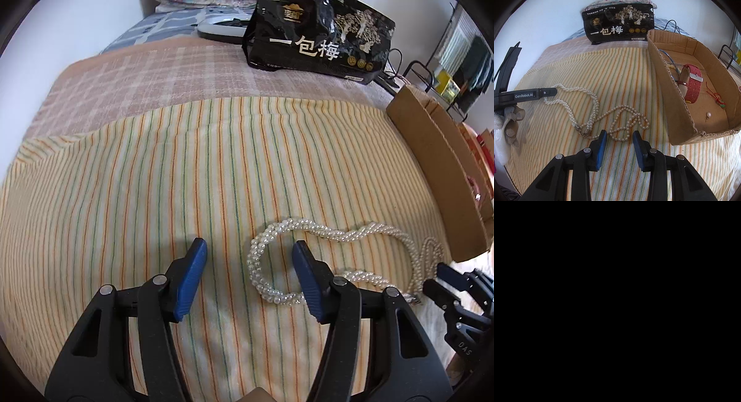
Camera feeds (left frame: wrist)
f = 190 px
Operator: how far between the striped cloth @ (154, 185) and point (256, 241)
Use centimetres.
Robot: 8.1 centimetres
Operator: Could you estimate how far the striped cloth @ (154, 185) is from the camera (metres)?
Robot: 0.126 metres
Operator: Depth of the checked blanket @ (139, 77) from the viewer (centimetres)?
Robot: 18.9 centimetres
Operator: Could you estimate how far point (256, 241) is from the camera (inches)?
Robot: 4.6 inches
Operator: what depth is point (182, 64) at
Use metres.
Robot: 0.208 metres
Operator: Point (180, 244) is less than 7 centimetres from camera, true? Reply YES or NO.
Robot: NO
